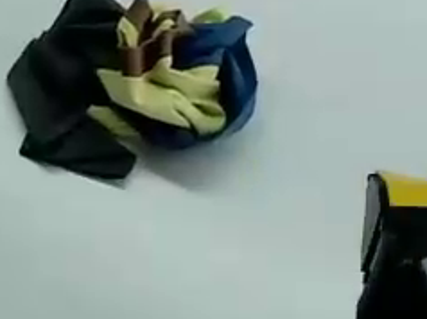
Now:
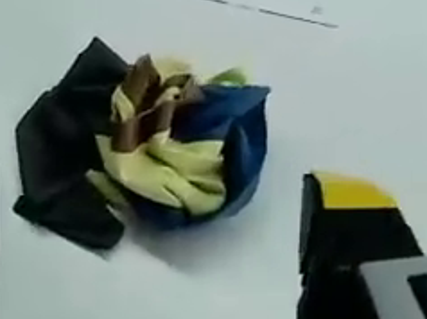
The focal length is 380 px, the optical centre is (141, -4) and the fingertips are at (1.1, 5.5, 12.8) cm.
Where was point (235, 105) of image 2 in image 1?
[221, 37]
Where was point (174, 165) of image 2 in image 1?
[180, 88]
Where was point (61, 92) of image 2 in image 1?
[57, 32]
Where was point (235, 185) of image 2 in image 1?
[233, 107]
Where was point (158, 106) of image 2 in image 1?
[158, 35]
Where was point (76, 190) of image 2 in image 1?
[81, 127]
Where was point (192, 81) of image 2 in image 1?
[182, 17]
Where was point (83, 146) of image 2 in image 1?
[84, 82]
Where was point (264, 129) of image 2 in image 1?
[250, 60]
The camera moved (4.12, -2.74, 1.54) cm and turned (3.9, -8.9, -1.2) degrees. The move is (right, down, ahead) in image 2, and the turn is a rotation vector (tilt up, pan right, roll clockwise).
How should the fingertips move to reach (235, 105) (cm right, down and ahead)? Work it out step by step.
Same point in image 1: (221, 37)
Lens distortion: small
Corrected for the turn = (221, 37) rotated by (-3.9, 8.9, 1.2) degrees = (285, 68)
Shift in x = 285 − 235 = 50 px
Pixels from centre = 285 − 141 = 144 px
Depth = (focal length × move right − pixels from centre × move ahead) ÷ shift = (380 × 4.12 − 144 × 1.54) ÷ 50 = (1565.6 − 221.76) ÷ 50 = 1343.84 ÷ 50 = 26.9 cm
Right of the camera ≈ 7.0 cm
Down from the camera ≈ 8.1 cm
Offset = (right, down, depth) − fingertips = (7.0, 8.1, 26.9) − (1.1, 5.5, 12.8) = (5.9, 2.6, 14.1) cm
Between the fingers? no
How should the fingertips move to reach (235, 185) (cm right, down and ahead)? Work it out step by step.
Same point in image 1: (233, 107)
Lens distortion: too large to triangulate
Depth by eye ≈ 22.8 cm
Right of the camera ≈ 6.3 cm
Down from the camera ≈ 12.7 cm
Offset = (right, down, depth) − fingertips = (6.3, 12.7, 22.8) − (1.1, 5.5, 12.8) = (5.2, 7.2, 10.0) cm
Between the fingers? no
